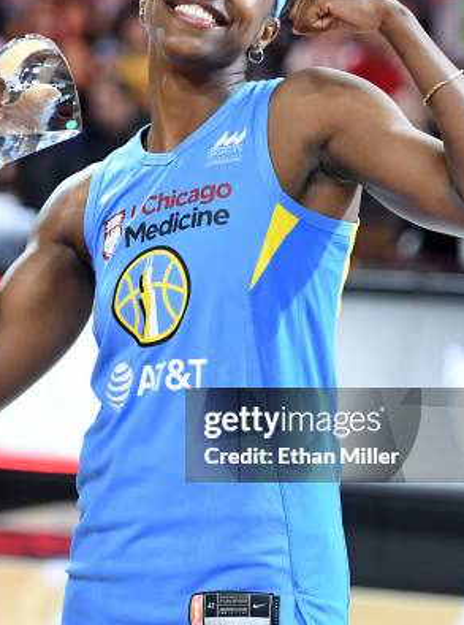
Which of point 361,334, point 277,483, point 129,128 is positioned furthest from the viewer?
point 129,128

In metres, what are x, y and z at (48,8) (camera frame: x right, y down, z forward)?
(-1.18, -1.96, 18.39)

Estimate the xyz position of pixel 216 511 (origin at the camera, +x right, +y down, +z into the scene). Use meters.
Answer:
(-0.02, 0.28, 3.97)

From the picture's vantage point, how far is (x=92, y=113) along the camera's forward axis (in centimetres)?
1586

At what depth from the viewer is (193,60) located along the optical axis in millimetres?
4245

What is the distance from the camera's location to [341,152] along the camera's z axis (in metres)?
4.01

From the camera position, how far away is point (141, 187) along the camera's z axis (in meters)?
4.28

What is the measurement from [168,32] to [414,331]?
24.7 feet

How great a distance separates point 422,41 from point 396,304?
787cm

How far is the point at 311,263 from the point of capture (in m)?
4.06

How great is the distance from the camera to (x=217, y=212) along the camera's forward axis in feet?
13.3

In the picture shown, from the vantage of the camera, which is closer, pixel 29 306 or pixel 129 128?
pixel 29 306

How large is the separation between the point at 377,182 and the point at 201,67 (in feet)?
1.43

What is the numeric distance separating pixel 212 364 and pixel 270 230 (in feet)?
0.68

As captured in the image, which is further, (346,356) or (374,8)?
(346,356)

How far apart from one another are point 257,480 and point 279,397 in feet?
0.39

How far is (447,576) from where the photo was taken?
11.3 meters

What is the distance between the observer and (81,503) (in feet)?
13.9

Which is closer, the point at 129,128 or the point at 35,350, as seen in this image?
the point at 35,350

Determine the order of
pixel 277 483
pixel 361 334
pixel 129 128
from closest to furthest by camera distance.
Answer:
pixel 277 483 < pixel 361 334 < pixel 129 128

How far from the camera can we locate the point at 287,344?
13.2 feet

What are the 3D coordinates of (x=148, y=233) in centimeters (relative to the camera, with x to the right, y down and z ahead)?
(-12, -12, 416)

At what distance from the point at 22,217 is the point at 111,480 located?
9.90 meters
